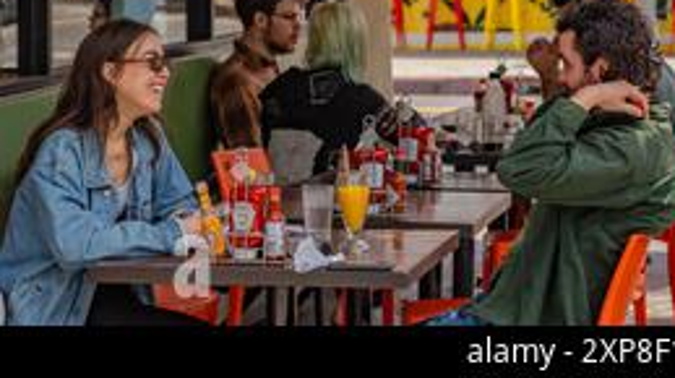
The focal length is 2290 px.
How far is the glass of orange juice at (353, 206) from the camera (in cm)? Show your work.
Endpoints: (353, 169), (353, 254)
Real size ≈ 25.6 cm
Apparent size = 254 - 169 = 85 px
Distance = focal length × real size / apparent size = 2290 × 25.6 / 85 = 689.7 cm
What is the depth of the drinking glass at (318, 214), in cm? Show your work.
Endpoints: (321, 183), (321, 245)
Real size ≈ 18.7 cm
Apparent size = 245 - 183 = 62 px
Distance = focal length × real size / apparent size = 2290 × 18.7 / 62 = 690.7 cm
